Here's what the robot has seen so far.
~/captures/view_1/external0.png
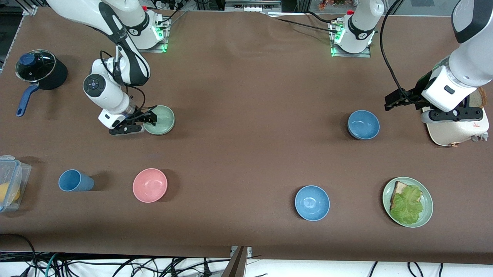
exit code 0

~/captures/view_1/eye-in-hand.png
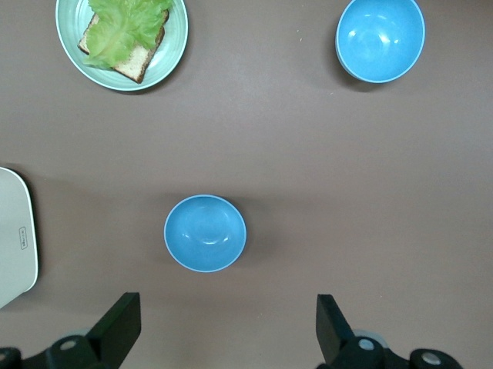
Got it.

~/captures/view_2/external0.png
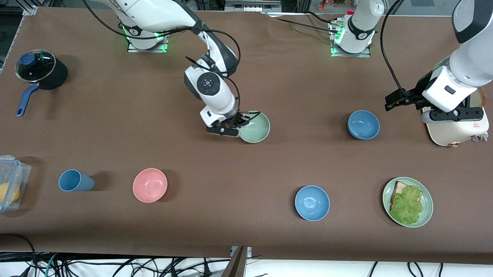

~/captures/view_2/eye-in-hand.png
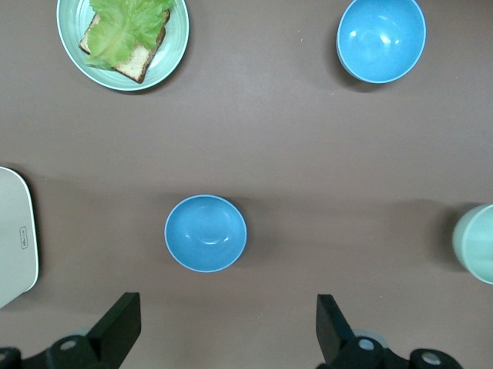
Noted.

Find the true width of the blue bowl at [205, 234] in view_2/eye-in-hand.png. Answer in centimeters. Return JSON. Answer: {"estimate_cm": 13.9}
